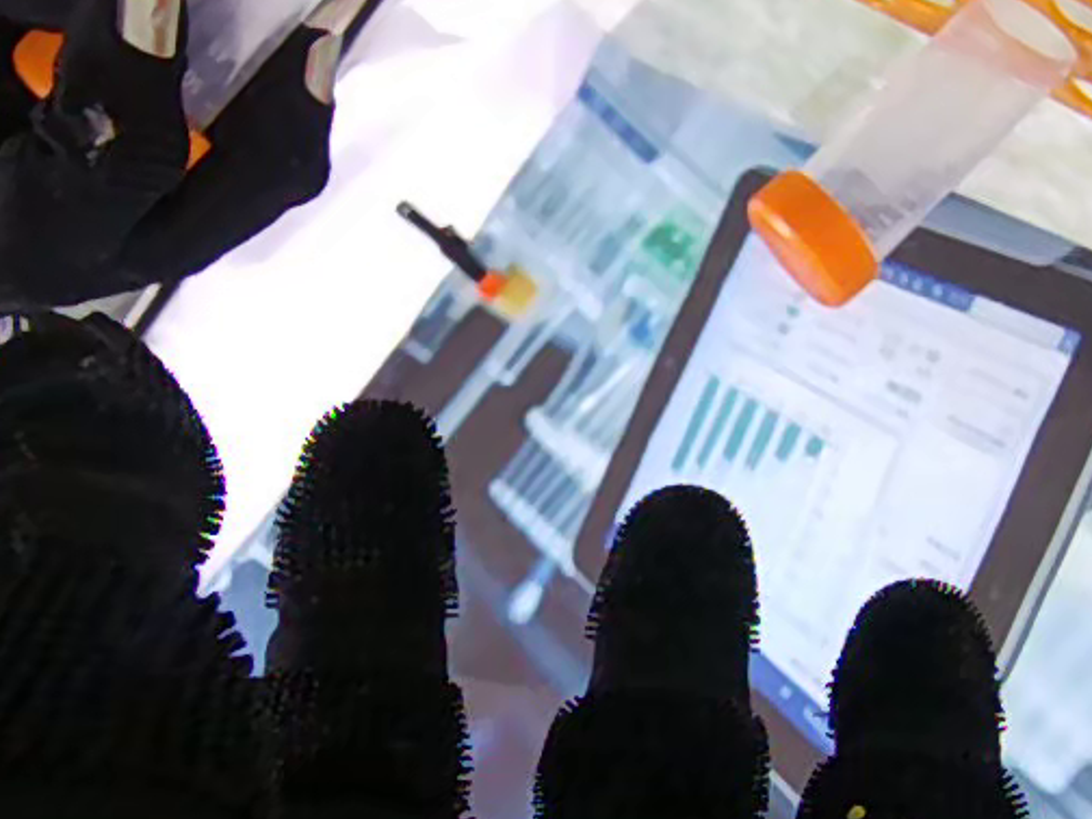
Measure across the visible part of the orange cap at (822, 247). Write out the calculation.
Actual size ~ 3.3 cm
Edge pixels: (767, 185), (861, 290)
Size in pixels = sqrt((861 - 767)**2 + (290 - 185)**2) = 141 px
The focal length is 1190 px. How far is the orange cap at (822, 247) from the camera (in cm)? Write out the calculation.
Depth = focal length * actual size / size in pixels = 1190 * 3.3 / 141 = 27.9 cm
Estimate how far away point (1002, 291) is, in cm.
79.8
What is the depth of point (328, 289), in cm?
125.6
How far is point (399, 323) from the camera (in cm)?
114.6
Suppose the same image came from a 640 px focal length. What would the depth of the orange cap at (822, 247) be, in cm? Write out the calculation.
Depth = focal length * actual size / size in pixels = 640 * 3.3 / 141 = 15.0 cm
